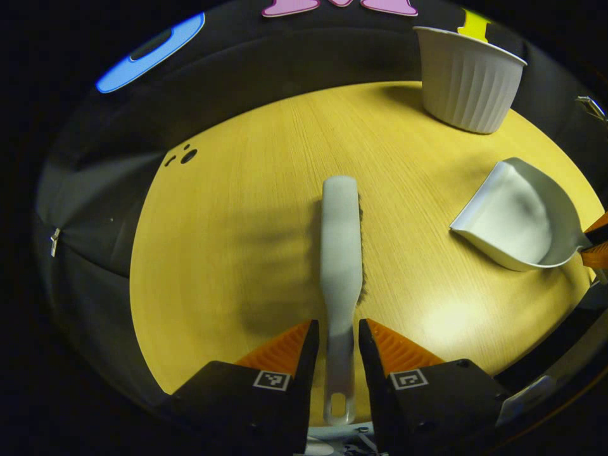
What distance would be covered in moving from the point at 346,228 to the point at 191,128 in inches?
20.71

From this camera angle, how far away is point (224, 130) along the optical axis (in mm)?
426

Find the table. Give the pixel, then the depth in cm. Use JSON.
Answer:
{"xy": [257, 209], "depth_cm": 25.9}

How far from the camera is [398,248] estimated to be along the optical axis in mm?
186

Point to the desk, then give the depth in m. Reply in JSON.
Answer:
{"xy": [232, 253], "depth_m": 0.237}

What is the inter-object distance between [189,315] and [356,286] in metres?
0.220

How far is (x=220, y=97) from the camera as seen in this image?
0.348 m

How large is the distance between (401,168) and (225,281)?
0.274m

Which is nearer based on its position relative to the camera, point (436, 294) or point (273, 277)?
point (436, 294)

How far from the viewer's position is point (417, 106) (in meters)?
0.306

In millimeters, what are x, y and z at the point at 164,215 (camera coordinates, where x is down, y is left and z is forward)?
(-29, 272, 324)

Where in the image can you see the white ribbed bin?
(467, 79)

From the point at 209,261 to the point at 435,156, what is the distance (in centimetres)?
35.2

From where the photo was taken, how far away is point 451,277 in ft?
0.508

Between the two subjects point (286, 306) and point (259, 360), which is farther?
point (286, 306)

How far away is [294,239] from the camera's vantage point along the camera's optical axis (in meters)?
0.223

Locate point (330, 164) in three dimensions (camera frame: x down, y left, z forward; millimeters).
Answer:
(-101, -35, 268)

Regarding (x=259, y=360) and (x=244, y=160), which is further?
(x=244, y=160)

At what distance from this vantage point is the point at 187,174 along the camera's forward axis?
1.203 ft

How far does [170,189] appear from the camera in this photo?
1.188 ft
